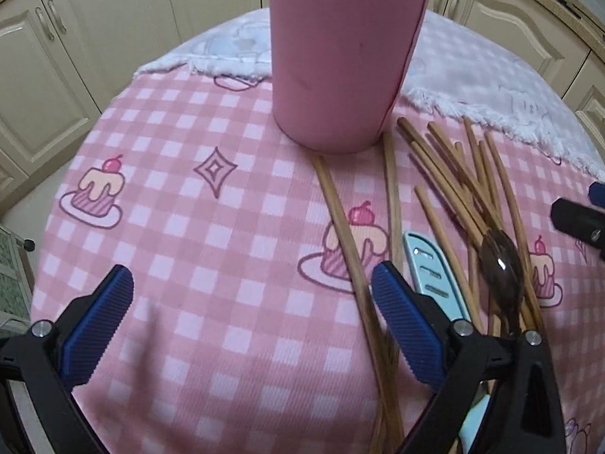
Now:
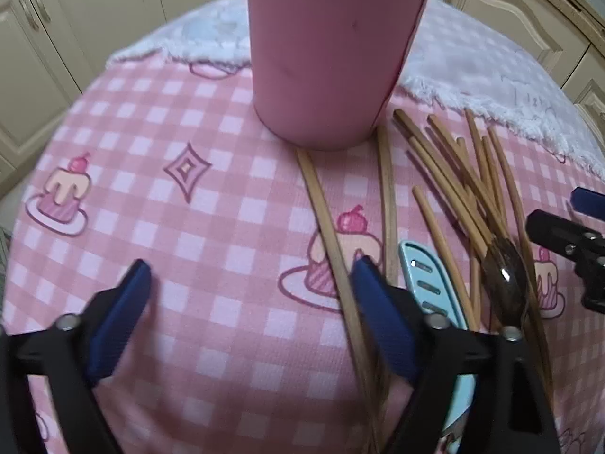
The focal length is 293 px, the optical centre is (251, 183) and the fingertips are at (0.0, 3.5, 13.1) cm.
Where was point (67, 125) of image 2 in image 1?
[98, 130]
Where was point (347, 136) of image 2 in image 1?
[356, 142]
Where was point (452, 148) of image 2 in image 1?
[450, 152]
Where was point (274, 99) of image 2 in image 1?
[292, 109]
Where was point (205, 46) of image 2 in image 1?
[227, 61]
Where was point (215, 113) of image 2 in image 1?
[239, 121]
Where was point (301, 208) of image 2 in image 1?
[317, 203]
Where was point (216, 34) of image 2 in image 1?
[236, 50]
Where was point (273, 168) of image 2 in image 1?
[291, 169]
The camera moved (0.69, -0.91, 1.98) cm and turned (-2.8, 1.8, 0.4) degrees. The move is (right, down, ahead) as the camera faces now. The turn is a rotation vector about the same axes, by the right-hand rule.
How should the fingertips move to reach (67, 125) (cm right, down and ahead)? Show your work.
Match in image 1: (98, 130)
Lens distortion: too large to triangulate
Depth ~ 17.3 cm
Right of the camera ~ -13.0 cm
Down from the camera ~ -4.1 cm
Offset = (right, down, depth) - fingertips = (-13.0, -4.1, 17.3) - (0.0, 3.5, 13.1) = (-13.0, -7.6, 4.2) cm
Between the fingers? no
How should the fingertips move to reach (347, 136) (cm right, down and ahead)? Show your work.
Match in image 1: (356, 142)
Lens distortion: small
With the camera's turn undone = (356, 142) rotated by (2.8, -1.8, -0.4) degrees = (346, 127)
Disparity in y = 127 - 136 = -9 px, too small to triangulate
Depth ~ 14.4 cm
Right of the camera ~ 5.0 cm
Down from the camera ~ -2.4 cm
Offset = (right, down, depth) - fingertips = (5.0, -2.4, 14.4) - (0.0, 3.5, 13.1) = (5.0, -5.9, 1.3) cm
Between the fingers? no
